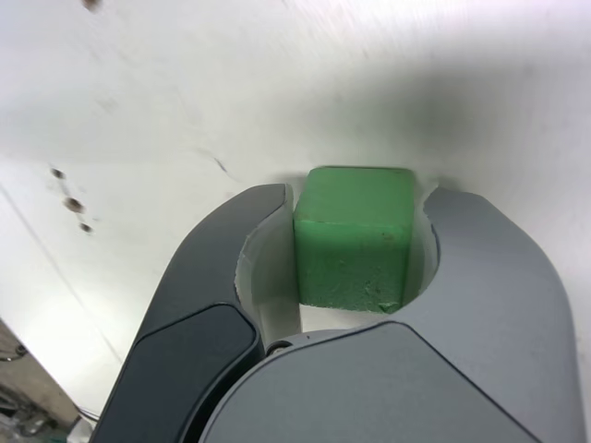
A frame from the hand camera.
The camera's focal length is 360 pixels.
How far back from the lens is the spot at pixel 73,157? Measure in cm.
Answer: About 19.1cm.
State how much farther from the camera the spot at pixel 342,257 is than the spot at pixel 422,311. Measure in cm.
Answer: Close to 5.3cm.
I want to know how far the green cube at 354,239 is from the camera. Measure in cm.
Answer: Approximately 11.4cm.
